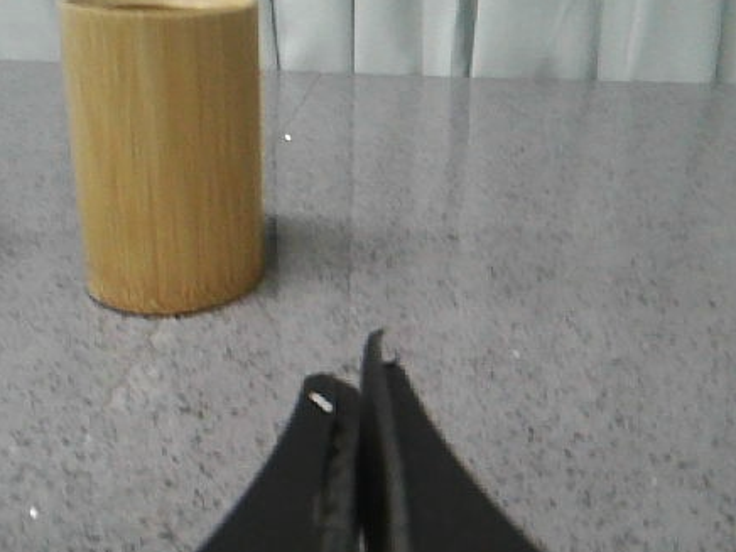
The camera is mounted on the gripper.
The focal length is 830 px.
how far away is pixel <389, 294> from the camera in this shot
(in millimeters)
380
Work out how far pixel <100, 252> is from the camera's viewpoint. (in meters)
0.351
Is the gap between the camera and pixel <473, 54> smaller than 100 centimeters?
Yes
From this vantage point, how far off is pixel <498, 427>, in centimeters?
29.6
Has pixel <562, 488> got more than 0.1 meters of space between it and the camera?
Yes
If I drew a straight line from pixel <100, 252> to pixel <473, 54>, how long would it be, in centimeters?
49.5
